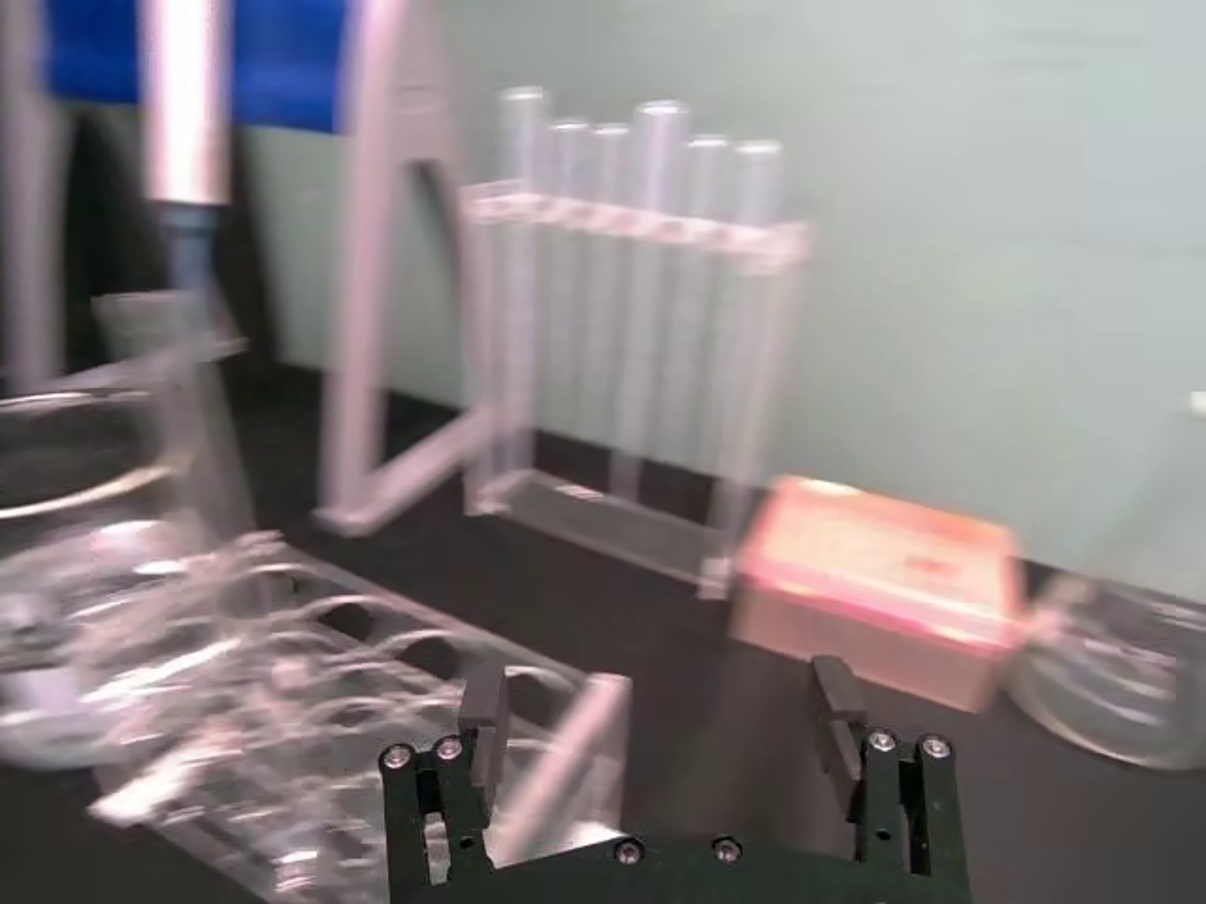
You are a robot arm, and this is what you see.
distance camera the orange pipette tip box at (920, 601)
12.8 inches.
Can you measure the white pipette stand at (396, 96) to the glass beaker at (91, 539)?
9.5 inches.
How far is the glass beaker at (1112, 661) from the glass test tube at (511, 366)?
12.4 inches.
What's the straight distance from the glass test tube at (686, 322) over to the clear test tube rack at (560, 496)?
14.2 inches.
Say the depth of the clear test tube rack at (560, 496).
18.1 inches.
